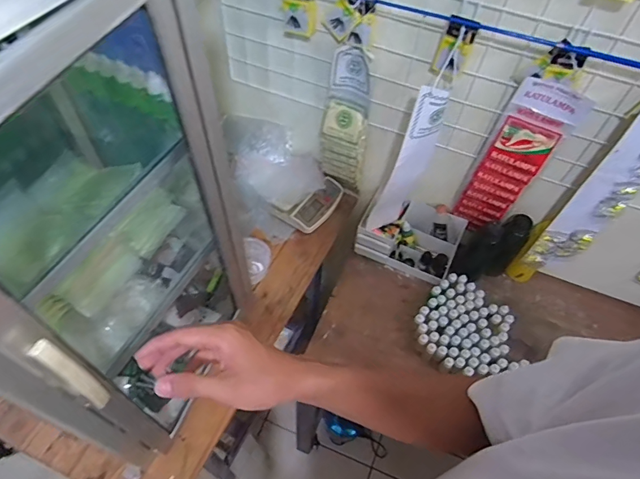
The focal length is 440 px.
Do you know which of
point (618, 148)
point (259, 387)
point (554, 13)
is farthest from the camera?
point (618, 148)

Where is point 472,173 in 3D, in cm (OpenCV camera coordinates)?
(31.4, -13.7, 91.3)

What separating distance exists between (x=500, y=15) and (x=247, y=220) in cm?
59.6

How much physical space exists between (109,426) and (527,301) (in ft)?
2.870

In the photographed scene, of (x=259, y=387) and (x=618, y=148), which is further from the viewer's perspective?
(x=618, y=148)

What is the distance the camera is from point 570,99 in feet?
2.365

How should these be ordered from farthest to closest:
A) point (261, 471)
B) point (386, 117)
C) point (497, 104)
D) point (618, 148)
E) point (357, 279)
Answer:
point (261, 471) > point (357, 279) > point (386, 117) > point (497, 104) > point (618, 148)

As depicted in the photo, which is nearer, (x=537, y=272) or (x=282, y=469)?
(x=537, y=272)

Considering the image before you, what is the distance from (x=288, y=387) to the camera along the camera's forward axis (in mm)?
433

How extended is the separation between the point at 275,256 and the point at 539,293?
0.615 metres

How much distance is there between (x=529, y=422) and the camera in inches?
15.23

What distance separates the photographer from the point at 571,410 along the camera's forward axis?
0.335 m

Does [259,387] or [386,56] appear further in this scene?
[386,56]

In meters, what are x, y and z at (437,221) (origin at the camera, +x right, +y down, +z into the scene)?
(0.283, -0.044, 1.064)

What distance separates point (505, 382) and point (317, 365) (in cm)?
19.1

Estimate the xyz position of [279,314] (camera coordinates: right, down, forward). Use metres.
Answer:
(-0.084, 0.155, 0.909)

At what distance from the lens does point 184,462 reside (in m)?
0.744

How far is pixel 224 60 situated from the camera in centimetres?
94.2

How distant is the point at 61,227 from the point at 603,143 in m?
0.874

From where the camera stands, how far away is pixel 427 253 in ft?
3.308

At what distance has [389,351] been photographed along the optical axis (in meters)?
0.928

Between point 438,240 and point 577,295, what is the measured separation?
0.342 m

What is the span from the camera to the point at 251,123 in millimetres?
1037
